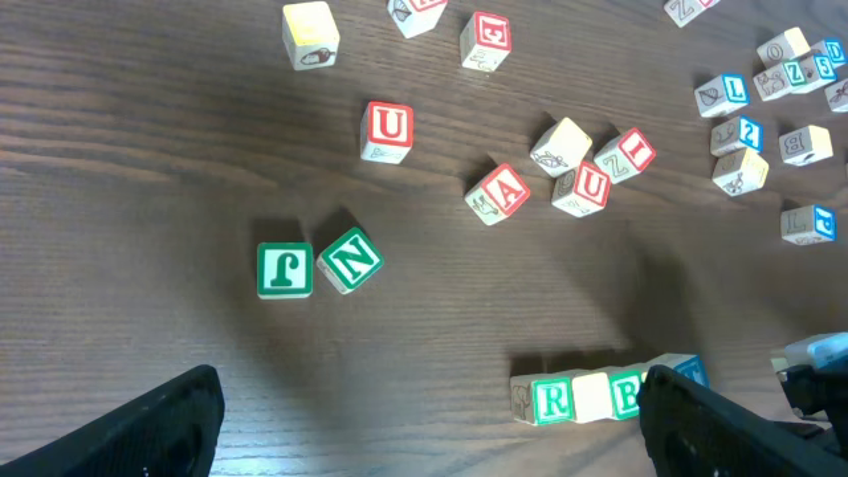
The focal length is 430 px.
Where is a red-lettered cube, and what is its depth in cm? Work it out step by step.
Pixel: (387, 127)
Endpoints: (386, 104), (386, 162)
Span in the image = 162 - 104 = 58 px
Real span ≈ 3.9 cm
Distance = focal length * real span / span in the image = 430 * 3.9 / 58 = 28.9 cm
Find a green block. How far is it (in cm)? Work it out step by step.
Pixel: (284, 270)
Endpoints: (257, 270), (312, 270)
Span in the image = 312 - 257 = 55 px
Real span ≈ 3.0 cm
Distance = focal length * real span / span in the image = 430 * 3.0 / 55 = 23.5 cm
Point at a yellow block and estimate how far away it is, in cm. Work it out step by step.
Pixel: (305, 24)
Endpoints: (289, 26), (332, 21)
Span in the image = sqrt((332 - 289)^2 + (26 - 21)^2) = 43 px
Real span ≈ 2.9 cm
Distance = focal length * real span / span in the image = 430 * 2.9 / 43 = 29.0 cm
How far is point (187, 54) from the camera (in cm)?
28.4
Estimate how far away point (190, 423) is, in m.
0.084
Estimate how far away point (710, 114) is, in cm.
43.3
